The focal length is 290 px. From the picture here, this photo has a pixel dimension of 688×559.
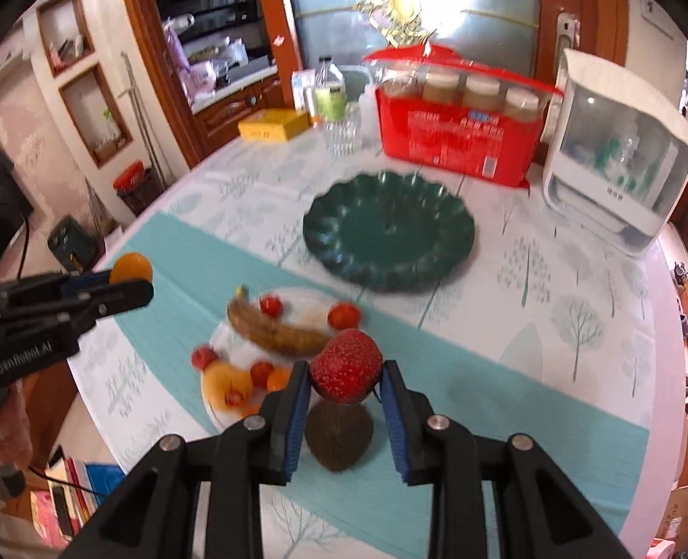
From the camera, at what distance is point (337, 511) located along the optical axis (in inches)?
7.96

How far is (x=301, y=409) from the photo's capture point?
0.306 feet

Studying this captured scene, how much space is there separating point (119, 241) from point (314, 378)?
26.44 inches

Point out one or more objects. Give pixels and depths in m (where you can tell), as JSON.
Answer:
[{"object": "white appliance", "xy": [623, 160]}, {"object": "banana", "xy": [274, 330], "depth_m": 0.294}, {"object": "avocado", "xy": [337, 435], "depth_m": 0.202}, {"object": "yellow box", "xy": [271, 125], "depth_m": 0.625}, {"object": "bottle", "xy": [330, 95], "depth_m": 0.572}, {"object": "strawberry", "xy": [345, 366], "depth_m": 0.108}]

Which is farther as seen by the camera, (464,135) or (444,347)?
(464,135)

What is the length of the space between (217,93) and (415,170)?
1.355m

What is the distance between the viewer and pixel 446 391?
10.36 inches

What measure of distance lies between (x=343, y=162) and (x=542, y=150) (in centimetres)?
44.5

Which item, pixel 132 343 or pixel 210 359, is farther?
pixel 132 343

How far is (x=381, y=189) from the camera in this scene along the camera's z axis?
451 mm

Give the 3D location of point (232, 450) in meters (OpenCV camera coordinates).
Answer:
(-0.031, 0.046, 0.063)

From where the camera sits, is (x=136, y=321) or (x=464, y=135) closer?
(x=136, y=321)

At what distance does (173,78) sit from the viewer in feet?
2.938

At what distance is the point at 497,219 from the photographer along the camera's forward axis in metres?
0.402

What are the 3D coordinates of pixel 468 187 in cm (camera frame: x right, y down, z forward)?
(22.2, -16.6, 45.6)

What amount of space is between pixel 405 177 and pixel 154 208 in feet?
1.866

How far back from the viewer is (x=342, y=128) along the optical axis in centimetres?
52.1

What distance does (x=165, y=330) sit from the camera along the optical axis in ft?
1.142
